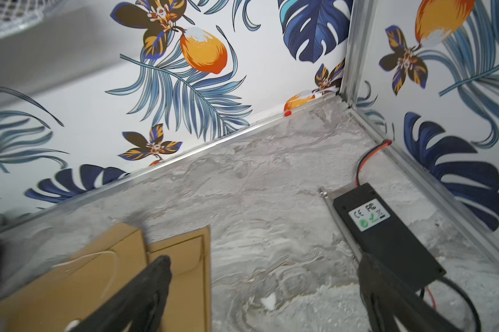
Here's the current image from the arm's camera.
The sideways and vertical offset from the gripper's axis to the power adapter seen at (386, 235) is 171 millimeters to the right and 129 millimeters down.
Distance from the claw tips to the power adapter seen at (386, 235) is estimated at 254 millimeters.
